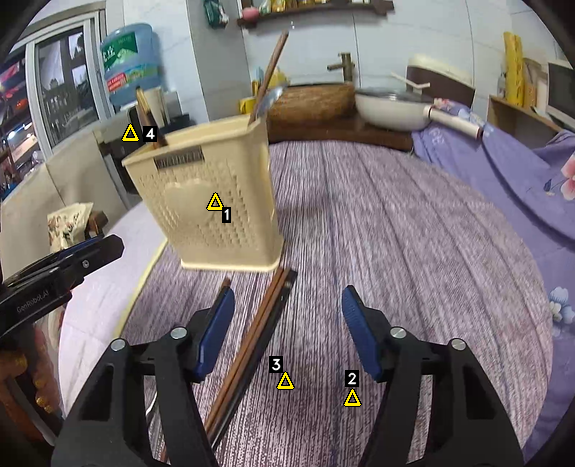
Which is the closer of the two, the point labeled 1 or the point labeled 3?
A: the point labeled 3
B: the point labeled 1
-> A
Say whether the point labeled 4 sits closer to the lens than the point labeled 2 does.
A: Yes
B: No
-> B
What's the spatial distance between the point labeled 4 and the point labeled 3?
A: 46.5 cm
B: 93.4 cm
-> B
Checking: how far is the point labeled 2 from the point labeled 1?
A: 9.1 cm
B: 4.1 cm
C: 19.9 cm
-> C
